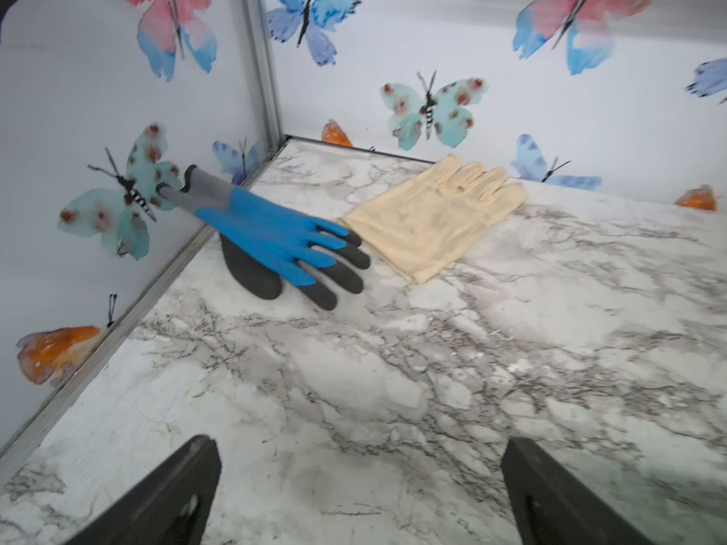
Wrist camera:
Operator: farther from camera: the beige glove at [433, 216] or the blue glove at [277, 231]? Answer in a sentence.
Robot: The beige glove is more distant.
Operator: How much distance separates the camera from the spot at pixel [156, 97]? Answer in a sentence.
Robot: It's 34.6 cm away.
Operator: What depth does the camera see the spot at pixel [84, 234] at? Tell me briefly.
Robot: Roughly 29.9 cm from the viewpoint.
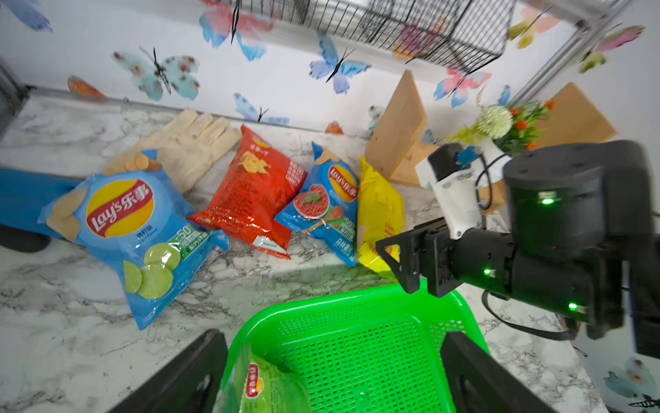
Operator: farther from camera: the spot at pixel [161, 302] or the spot at pixel [454, 383]? Answer in a sentence.
Robot: The spot at pixel [161, 302] is more distant.
Operator: How much distance separates the camera from the glossy red bag at [256, 192]? Answer in a sentence.
Robot: It's 38.8 cm away.
Operator: What depth does the camera see the spot at pixel [187, 231] at? Tell me briefly.
Robot: Roughly 32.7 cm from the viewpoint.
